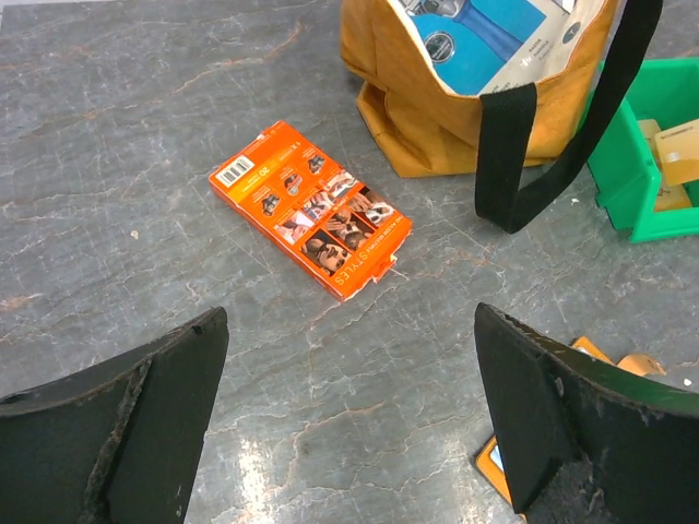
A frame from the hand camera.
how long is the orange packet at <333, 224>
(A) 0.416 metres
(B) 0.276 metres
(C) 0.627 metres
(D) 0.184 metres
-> D
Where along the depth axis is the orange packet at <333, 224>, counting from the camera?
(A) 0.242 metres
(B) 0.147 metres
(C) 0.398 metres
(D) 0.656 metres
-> C
